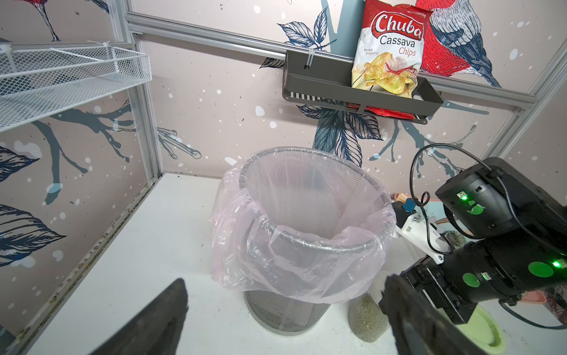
Which is the more distant of the spot at pixel (x=216, y=90) and the spot at pixel (x=195, y=20)? -> the spot at pixel (x=216, y=90)
Say the depth of the spot at pixel (x=472, y=83). -> 0.59 m
How far away does the spot at pixel (x=73, y=279) sit from the point where this was shot? -> 0.44 m
Taking the spot at pixel (x=225, y=191) as the closer one, how much farther is the spot at pixel (x=427, y=30)? -> 0.29 m
What's the distance from my viewpoint to the spot at pixel (x=195, y=332)? -> 0.36 m
Distance, the spot at pixel (x=195, y=20) to the spot at pixel (x=195, y=332)? -> 0.66 m
Not the pixel distance, the real one: how far is the spot at pixel (x=225, y=191) from the spot at pixel (x=216, y=90)? -> 0.45 m
